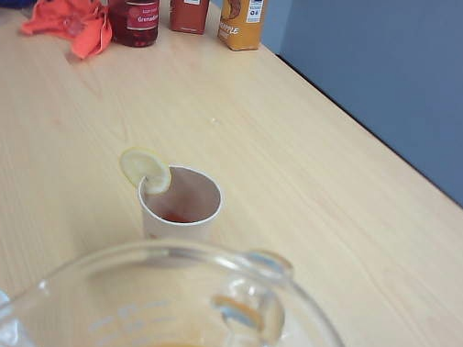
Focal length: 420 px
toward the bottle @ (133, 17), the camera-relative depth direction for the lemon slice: farther
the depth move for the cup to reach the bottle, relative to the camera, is farther
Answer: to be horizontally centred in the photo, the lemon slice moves right.
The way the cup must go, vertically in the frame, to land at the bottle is up.
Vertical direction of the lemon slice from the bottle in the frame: down
